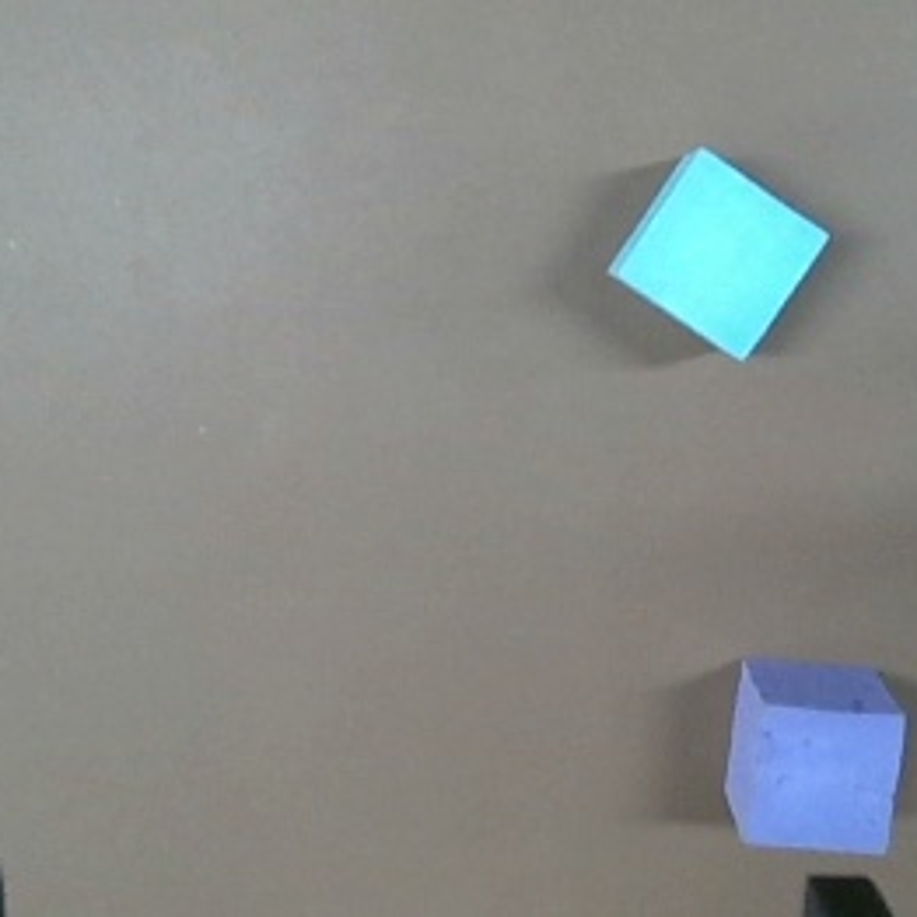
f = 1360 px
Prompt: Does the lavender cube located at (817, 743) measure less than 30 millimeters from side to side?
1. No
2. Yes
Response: 1

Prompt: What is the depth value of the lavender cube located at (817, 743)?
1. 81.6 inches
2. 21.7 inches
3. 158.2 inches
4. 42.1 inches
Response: 2

